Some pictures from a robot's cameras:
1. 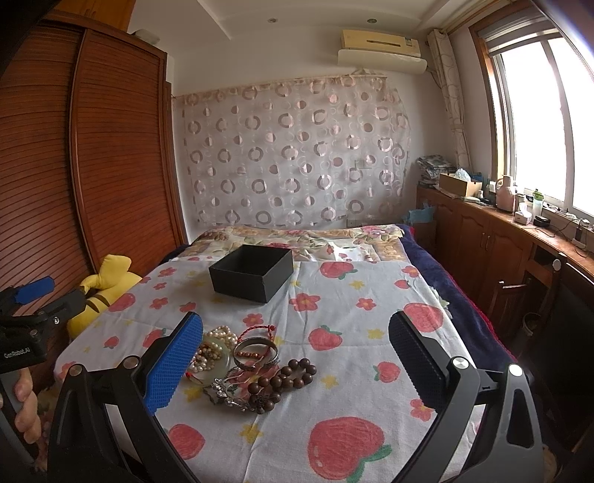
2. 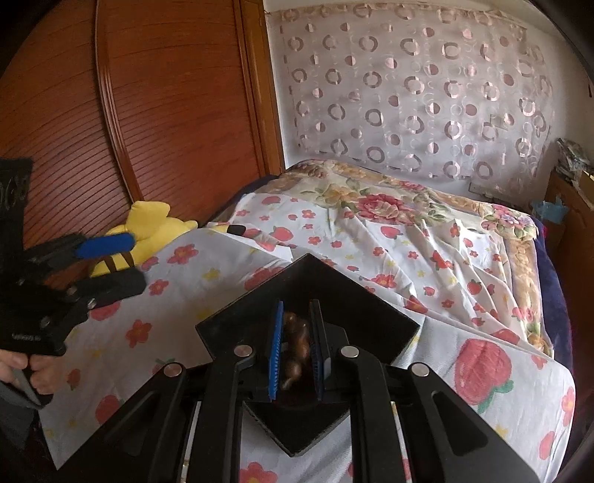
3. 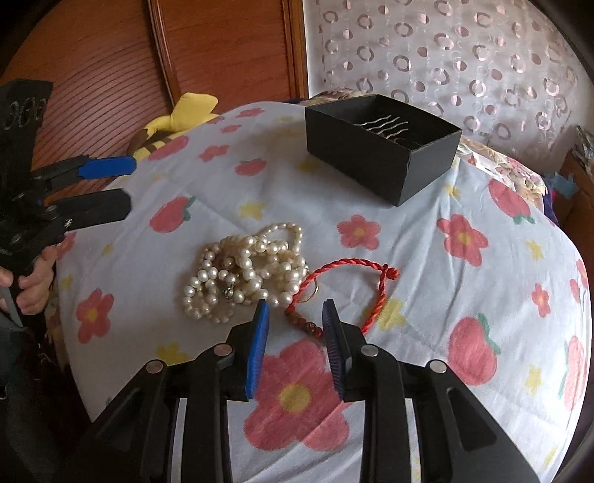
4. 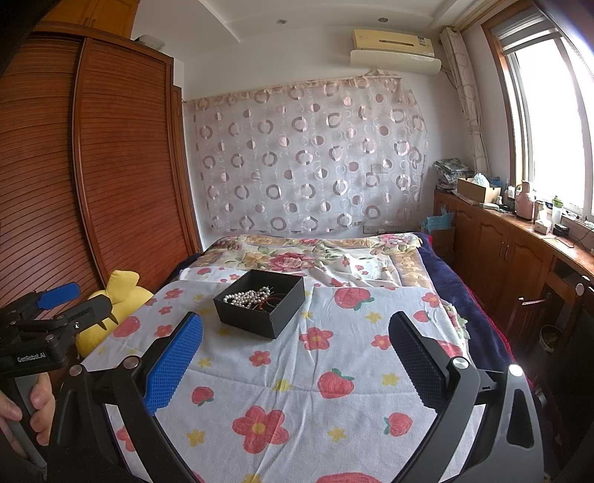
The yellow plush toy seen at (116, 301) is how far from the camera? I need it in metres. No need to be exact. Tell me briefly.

0.6 metres, roughly.

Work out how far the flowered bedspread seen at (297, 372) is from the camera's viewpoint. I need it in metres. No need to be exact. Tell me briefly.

Depth: 0.3 metres.

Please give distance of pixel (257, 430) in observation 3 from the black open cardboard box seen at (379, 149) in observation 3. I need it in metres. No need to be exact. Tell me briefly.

roughly 0.2 metres

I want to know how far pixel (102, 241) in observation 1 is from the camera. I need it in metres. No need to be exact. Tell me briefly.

The camera is 0.7 metres from pixel (102, 241) in observation 1.

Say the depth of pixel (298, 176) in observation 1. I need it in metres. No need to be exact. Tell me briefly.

Approximately 2.1 metres.

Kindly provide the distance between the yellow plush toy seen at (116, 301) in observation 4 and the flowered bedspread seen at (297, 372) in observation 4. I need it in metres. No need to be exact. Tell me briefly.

Approximately 0.7 metres.

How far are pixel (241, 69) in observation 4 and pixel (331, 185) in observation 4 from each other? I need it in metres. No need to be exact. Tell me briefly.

Straight line: 1.5 metres.

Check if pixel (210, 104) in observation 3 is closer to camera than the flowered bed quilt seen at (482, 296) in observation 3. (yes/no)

No

